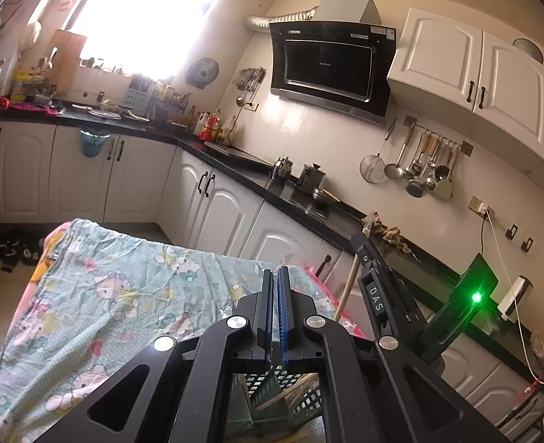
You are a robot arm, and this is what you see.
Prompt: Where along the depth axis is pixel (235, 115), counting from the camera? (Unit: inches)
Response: 71.6 inches

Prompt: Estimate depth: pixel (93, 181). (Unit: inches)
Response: 41.2 inches

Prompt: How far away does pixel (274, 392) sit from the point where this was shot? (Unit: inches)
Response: 9.0 inches

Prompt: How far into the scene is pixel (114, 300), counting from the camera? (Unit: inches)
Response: 13.1 inches

